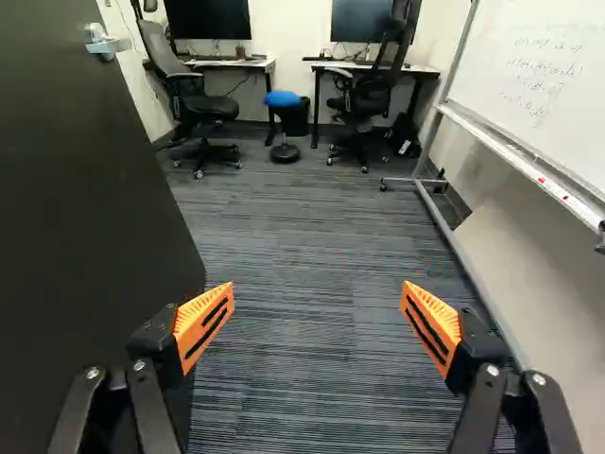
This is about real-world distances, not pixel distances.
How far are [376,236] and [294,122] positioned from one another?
6.448 feet

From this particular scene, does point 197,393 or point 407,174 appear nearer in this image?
point 197,393

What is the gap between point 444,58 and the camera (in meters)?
2.106

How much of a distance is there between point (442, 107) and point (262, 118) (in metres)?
2.287

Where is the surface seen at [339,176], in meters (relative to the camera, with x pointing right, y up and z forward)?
(0.278, 0.576, 2.141)

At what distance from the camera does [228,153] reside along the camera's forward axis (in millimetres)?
2400

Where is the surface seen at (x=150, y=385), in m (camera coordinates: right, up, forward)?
(-0.069, -0.065, 0.095)

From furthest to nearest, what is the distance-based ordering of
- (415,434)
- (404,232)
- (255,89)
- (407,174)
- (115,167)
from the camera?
1. (255,89)
2. (407,174)
3. (404,232)
4. (415,434)
5. (115,167)

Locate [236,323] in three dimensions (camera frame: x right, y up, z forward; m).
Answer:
(-0.350, -0.408, 1.058)

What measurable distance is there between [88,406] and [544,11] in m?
1.523

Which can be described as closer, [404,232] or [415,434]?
[415,434]

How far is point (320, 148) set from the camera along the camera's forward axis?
2.613m

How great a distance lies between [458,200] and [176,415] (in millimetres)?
2073

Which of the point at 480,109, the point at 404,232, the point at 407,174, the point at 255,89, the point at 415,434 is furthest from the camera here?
the point at 255,89

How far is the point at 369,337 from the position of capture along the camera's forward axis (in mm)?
1026

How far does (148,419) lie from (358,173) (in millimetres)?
2285

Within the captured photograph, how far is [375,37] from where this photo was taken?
2263 mm

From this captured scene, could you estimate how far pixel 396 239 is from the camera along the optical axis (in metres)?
1.504

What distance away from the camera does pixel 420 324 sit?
0.495 ft

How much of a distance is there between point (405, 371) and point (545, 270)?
0.701 m

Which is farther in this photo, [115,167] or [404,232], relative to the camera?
[404,232]

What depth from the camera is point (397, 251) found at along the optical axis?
1.426 m

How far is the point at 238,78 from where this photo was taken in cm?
268.9
